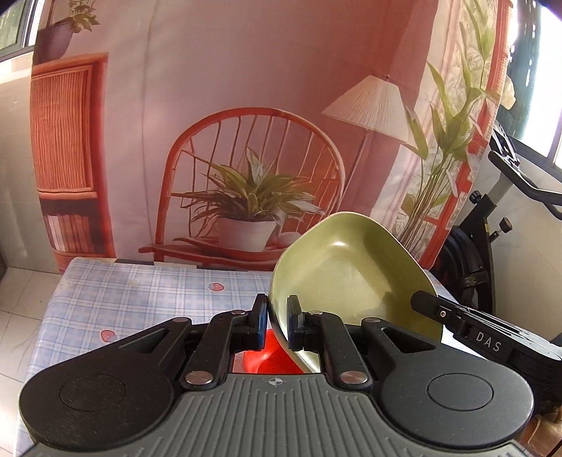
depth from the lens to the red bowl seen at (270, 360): 37 centimetres.
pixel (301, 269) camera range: 18 centimetres.
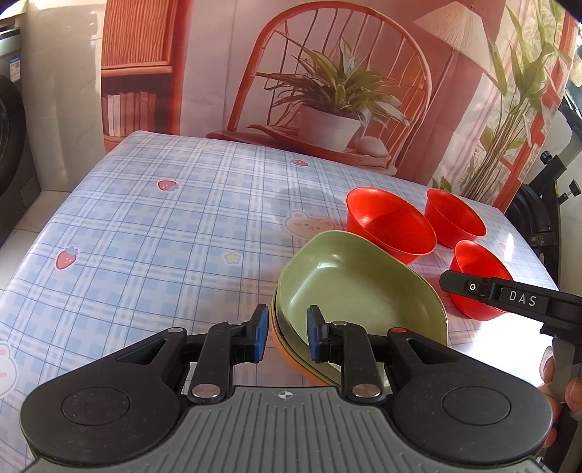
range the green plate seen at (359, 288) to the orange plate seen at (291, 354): 9 centimetres.
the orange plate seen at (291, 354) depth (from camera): 14 centimetres.
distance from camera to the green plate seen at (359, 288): 21 centimetres.
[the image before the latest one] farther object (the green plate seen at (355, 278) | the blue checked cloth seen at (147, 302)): The blue checked cloth.
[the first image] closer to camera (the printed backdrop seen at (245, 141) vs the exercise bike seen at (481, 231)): The printed backdrop.
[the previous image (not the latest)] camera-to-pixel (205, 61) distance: 37 centimetres.
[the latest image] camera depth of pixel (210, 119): 52 centimetres.
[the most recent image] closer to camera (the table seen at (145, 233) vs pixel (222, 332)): Pixel (222, 332).
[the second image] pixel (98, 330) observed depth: 17 centimetres.
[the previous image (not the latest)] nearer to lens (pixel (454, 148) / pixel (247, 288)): Pixel (247, 288).
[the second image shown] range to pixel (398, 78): 46 centimetres.
